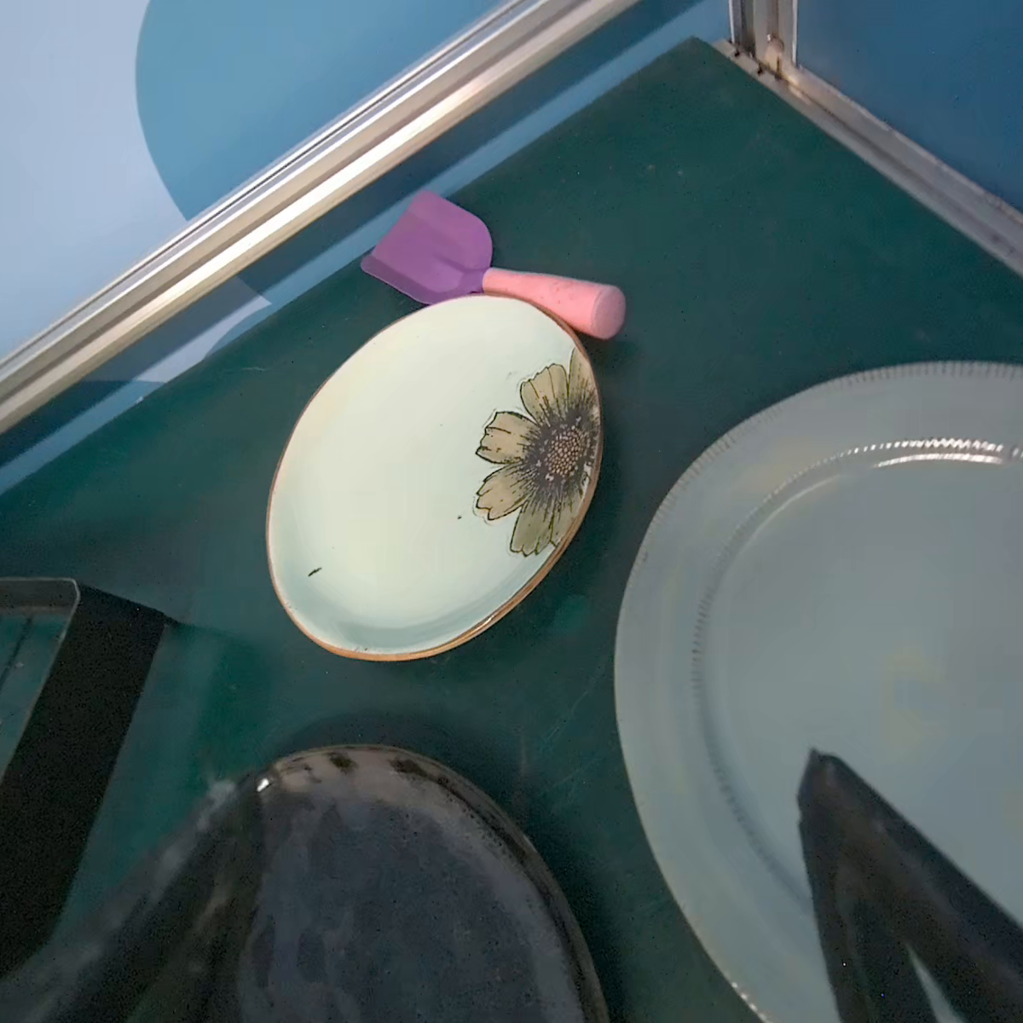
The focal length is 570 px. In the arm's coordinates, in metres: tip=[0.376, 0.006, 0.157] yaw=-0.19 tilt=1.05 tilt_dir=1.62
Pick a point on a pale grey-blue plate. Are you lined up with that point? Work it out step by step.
Pale grey-blue plate: at (979, 665)
Going straight down, the gripper lands at: (652, 814)
Gap right in the picture ≈ 0.112 m
Gap up in the picture ≈ 0.039 m
Picture right, in the arm's axes = (cos(yaw), sin(yaw)) = (cos(-0.19), sin(-0.19)) = (0.982, -0.189)
Picture up, in the arm's axes = (-sin(yaw), cos(yaw)) = (0.189, 0.982)
Move = gap right × picture right + gap up × picture up = 0.112 × (0.982, -0.189) + 0.039 × (0.189, 0.982) = (0.117, 0.017) m
Goal = tip + move = (0.376, 0.006) + (0.117, 0.017) = (0.493, 0.023) m
Length of the move = √(0.117² + 0.017²) = 0.118 m
Lined up (within 0.02 m)? 0.118 ≥ 0.02, so no
